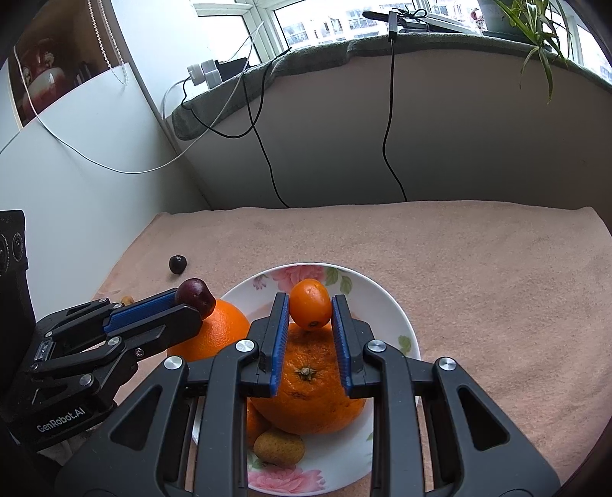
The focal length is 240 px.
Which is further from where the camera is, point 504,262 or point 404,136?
point 404,136

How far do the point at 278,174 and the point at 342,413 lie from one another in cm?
41.7

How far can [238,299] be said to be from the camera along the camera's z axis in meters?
0.197

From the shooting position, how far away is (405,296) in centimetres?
17.8

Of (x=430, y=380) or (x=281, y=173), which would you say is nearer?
(x=430, y=380)

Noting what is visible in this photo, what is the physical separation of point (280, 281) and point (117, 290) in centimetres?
36.0

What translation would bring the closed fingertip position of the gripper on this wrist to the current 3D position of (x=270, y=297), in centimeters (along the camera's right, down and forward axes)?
(-3.3, 1.2, 6.8)

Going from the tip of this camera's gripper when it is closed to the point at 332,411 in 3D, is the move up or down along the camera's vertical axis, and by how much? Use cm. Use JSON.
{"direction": "down", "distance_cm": 4.9}

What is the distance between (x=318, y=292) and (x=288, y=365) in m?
0.042

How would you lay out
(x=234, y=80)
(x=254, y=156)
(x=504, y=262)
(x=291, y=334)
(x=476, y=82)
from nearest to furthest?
(x=291, y=334)
(x=504, y=262)
(x=476, y=82)
(x=234, y=80)
(x=254, y=156)

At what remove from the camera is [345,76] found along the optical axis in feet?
0.908

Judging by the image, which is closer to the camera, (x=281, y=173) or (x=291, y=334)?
(x=291, y=334)

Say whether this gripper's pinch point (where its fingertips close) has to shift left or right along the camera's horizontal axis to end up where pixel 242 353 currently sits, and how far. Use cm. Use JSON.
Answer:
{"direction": "left", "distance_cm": 2.4}

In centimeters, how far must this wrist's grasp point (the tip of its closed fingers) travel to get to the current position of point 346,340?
4.8

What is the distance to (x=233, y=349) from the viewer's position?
7.6 centimetres

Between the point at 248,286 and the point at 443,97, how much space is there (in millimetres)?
348

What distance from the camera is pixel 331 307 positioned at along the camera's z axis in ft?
0.384

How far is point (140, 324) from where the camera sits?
0.289 feet

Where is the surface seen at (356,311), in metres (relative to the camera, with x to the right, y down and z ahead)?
(0.036, 0.051, 0.165)

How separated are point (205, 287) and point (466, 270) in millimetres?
202

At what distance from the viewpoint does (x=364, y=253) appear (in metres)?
0.225

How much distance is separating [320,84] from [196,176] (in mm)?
405

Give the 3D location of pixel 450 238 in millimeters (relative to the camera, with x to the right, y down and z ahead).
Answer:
(139, -3, 200)

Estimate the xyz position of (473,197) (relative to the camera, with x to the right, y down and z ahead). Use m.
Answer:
(0.291, -0.077, 0.335)

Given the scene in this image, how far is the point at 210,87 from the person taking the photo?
373mm

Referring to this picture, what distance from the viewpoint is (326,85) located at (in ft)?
0.967

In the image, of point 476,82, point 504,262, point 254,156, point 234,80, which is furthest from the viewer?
point 254,156
